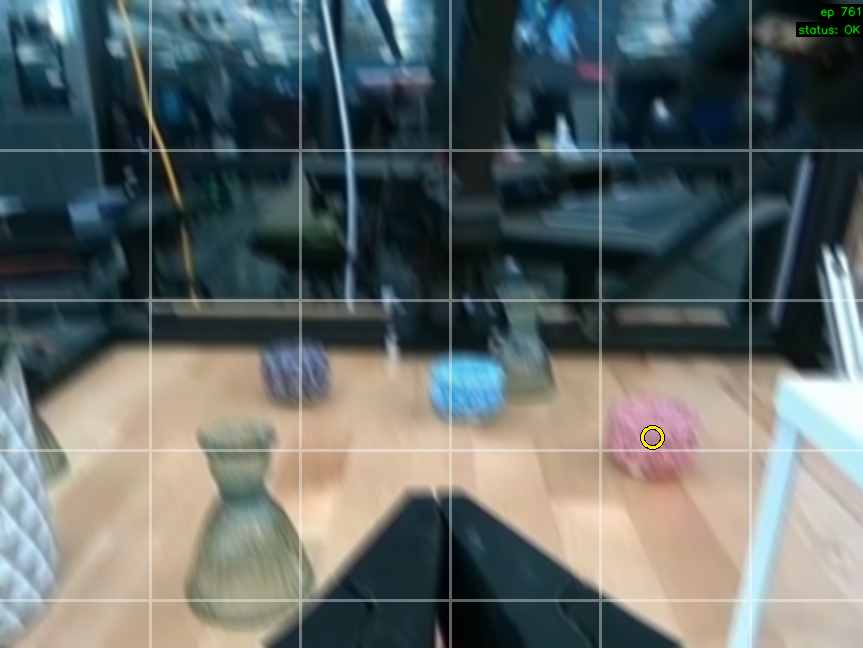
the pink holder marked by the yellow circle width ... 60 mm
